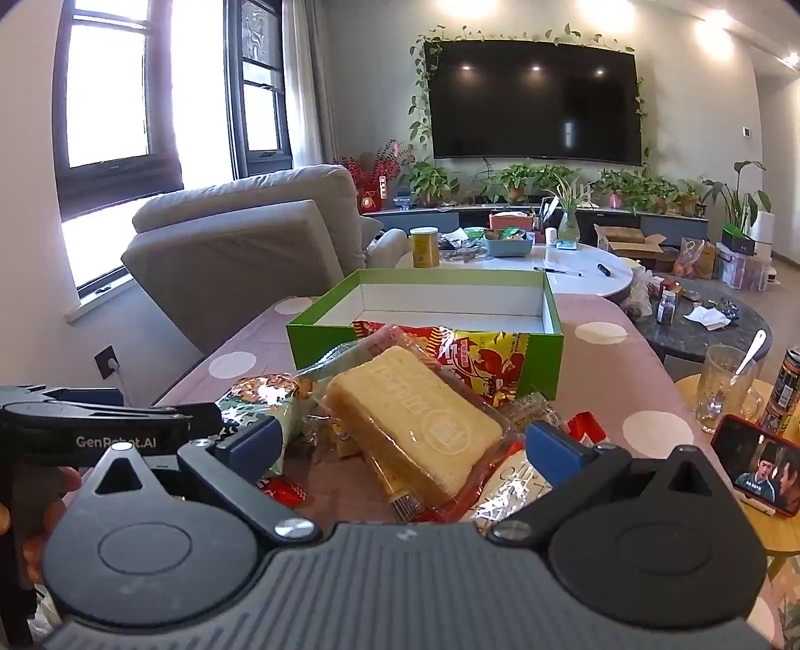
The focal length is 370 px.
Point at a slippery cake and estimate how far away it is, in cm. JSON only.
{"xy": [434, 436], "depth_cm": 21.9}
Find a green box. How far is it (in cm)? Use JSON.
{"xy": [456, 299], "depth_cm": 50.4}
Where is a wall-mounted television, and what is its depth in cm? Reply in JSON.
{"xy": [501, 98], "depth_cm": 208.1}
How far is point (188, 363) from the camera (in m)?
1.275
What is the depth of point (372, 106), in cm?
226.6
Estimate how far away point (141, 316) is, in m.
1.031
